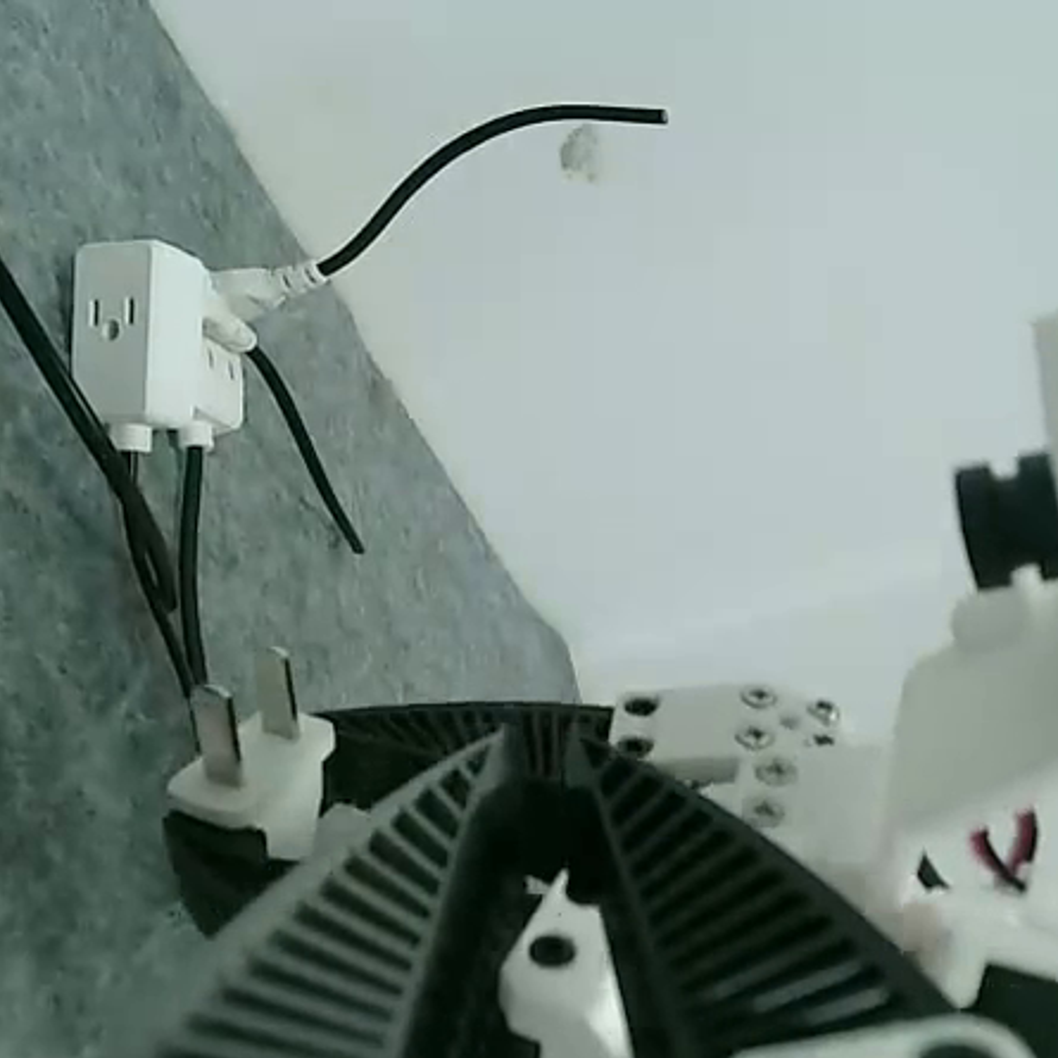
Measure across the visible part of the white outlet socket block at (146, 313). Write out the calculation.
Real size ≈ 5.1 cm
Edge pixels: (130, 240), (171, 429)
Size in the image = √((171 − 130)² + (429 − 240)²) = 193 px
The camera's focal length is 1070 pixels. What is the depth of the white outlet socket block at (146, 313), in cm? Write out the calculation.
Distance = focal length × real size / size in the image = 1070 × 5.1 / 193 = 28.3 cm
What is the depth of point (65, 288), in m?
0.310
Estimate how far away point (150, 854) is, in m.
0.291
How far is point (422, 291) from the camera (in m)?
0.521
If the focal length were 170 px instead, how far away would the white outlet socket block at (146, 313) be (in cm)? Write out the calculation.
Distance = focal length × real size / size in the image = 170 × 5.1 / 193 = 4.5 cm
